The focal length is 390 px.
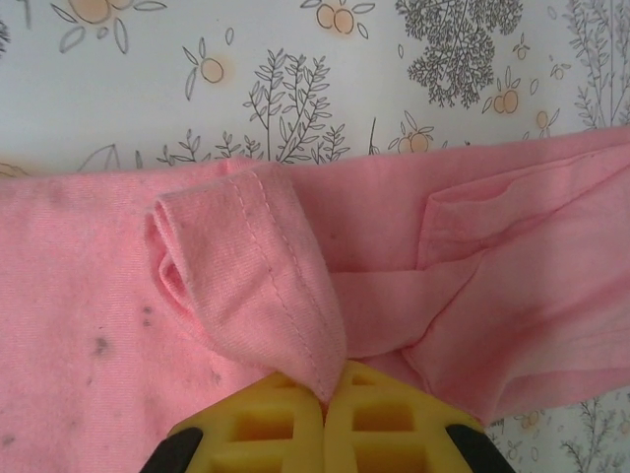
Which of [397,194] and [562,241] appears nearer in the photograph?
[397,194]

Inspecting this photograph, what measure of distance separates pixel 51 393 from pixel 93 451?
19 millimetres

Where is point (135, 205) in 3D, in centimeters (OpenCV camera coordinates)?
(-5.3, -0.9, 11.0)

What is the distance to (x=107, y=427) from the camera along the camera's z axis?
0.10 meters

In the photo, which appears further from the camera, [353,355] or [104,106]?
[353,355]

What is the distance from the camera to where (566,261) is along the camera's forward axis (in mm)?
196

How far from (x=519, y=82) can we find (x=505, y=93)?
1.1 centimetres

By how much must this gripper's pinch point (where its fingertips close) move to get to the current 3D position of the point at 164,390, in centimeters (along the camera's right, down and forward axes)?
(-4.4, 0.8, 1.4)

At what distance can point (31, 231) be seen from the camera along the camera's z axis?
0.10 meters

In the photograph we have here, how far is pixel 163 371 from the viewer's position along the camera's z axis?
0.351 ft

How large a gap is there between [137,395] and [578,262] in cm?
21.1

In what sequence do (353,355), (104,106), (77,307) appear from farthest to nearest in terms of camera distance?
(353,355) > (104,106) > (77,307)

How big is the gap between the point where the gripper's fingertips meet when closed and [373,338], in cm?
6.5

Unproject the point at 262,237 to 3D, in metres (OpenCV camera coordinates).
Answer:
(-0.012, 0.000, 0.082)

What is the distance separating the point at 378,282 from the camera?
0.16 metres

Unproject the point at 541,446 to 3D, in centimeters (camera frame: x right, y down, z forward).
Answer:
(13.8, 12.9, 23.4)

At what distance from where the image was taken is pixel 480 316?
0.571 feet

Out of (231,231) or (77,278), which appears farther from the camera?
(77,278)

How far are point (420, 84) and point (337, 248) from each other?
85 mm

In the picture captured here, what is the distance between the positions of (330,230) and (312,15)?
8.6 cm

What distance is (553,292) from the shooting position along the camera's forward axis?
19.4 centimetres

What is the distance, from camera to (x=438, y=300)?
0.17 m

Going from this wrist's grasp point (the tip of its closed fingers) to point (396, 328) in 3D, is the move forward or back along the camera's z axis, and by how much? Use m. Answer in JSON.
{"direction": "forward", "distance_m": 0.064}

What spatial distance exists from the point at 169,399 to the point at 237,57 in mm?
119

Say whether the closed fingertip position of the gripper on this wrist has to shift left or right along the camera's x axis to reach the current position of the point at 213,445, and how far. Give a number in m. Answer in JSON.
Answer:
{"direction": "left", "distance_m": 0.017}

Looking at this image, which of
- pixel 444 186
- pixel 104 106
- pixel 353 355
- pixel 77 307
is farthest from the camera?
pixel 444 186

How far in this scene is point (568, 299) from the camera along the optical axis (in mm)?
199
